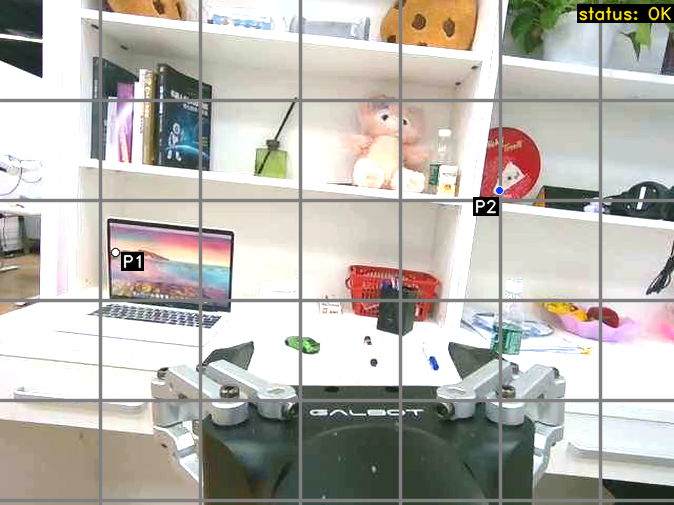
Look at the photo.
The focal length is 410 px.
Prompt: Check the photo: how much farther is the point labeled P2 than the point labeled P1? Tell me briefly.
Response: 0.21 m more distance.

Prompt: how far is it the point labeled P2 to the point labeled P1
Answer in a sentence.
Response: I'd say 1.02 m.

